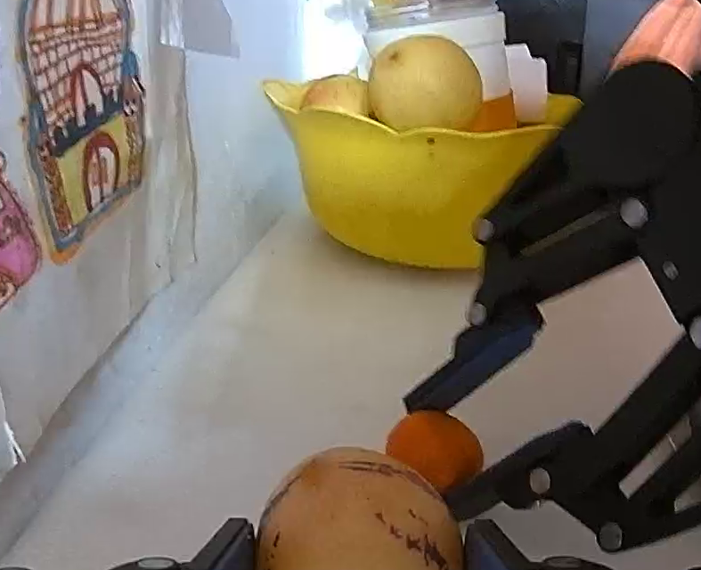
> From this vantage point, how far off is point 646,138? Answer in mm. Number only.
165
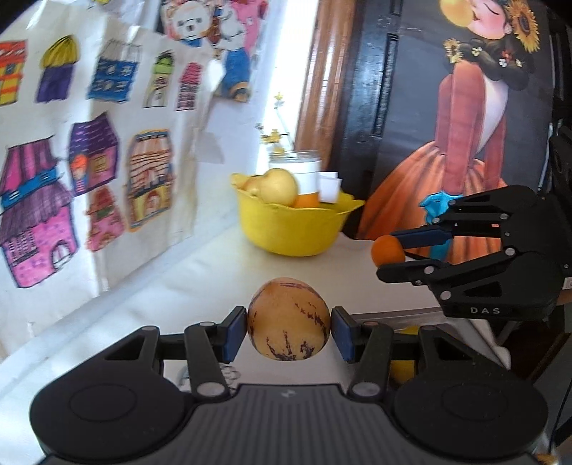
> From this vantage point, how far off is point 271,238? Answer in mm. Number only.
394
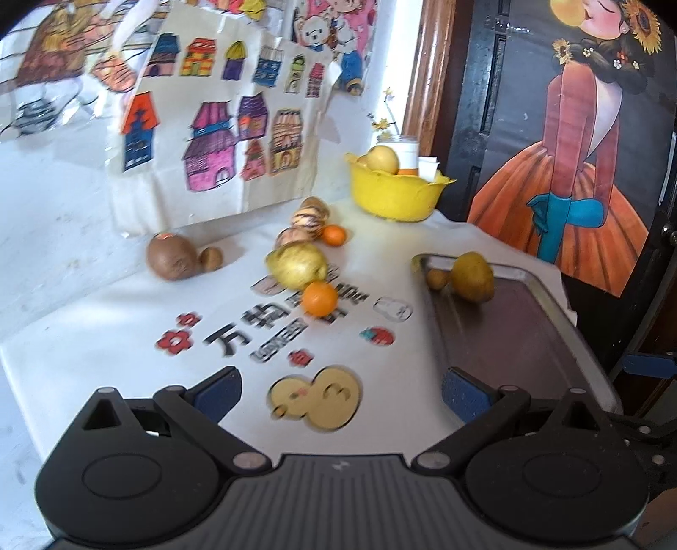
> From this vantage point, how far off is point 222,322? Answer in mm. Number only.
265
